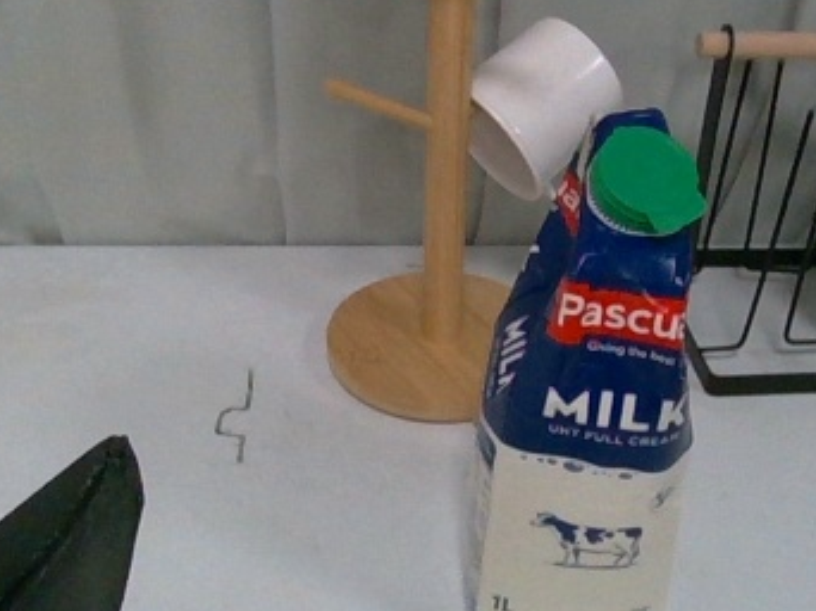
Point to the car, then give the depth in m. This photo doesn't show any car.
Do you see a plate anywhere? no
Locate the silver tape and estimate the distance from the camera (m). I'd need a view that shows the silver tape, and this one doesn't.
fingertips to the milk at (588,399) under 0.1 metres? no
